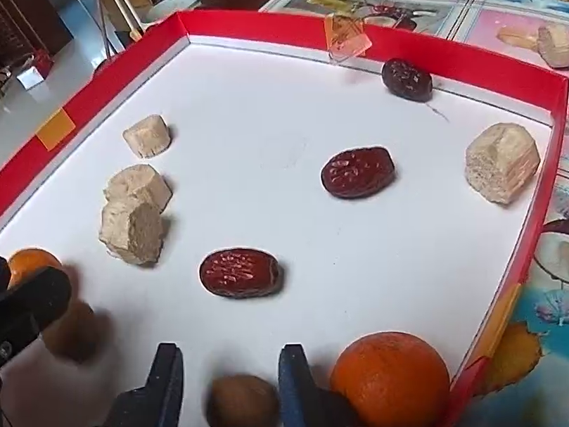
The estimated width of the date @ (x=354, y=172) is 0.019 meters.
Of the orange fruit @ (x=393, y=378) and the small brown round fruit @ (x=240, y=411), the more remote from the camera is the small brown round fruit.
